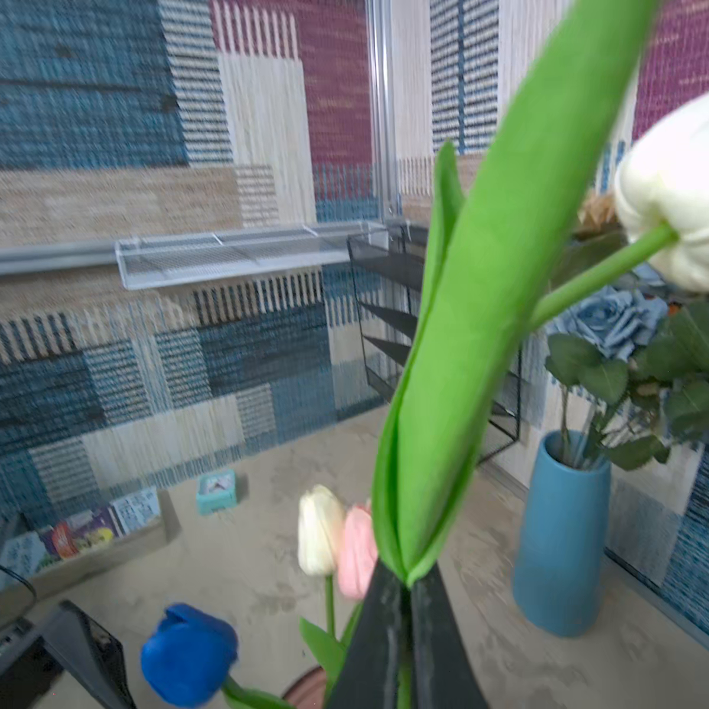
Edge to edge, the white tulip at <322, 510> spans 2.5 cm.
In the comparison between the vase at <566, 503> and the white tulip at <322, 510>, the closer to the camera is the white tulip.
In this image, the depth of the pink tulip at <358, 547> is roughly 21.2 cm.
